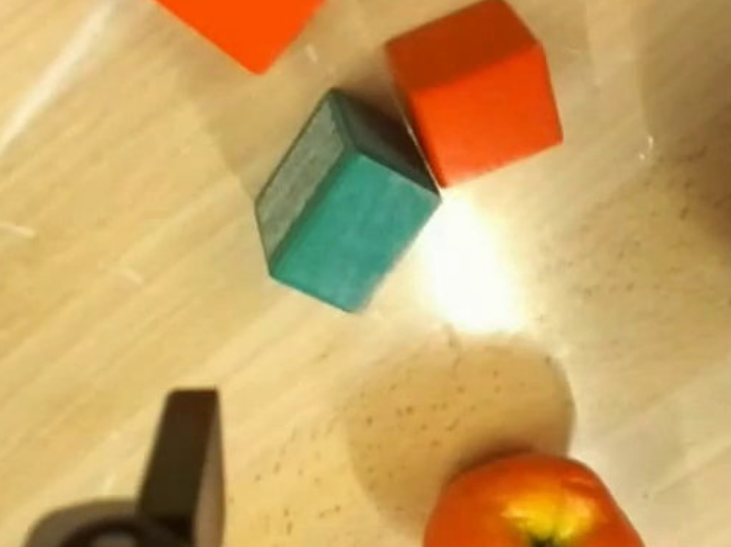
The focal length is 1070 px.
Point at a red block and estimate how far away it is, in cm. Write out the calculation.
Position in the image: (466, 60)
Edge pixels: (447, 14), (507, 163)
Span in pixels = √((507 - 447)² + (163 - 14)²) = 161 px
True span ≈ 4.1 cm
Depth = focal length · true span / span in pixels = 1070 · 4.1 / 161 = 27.2 cm
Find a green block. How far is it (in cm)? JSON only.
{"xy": [350, 191], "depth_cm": 25.3}
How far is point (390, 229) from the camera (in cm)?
26.1
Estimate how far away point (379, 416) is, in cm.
34.7
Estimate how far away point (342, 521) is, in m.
0.38
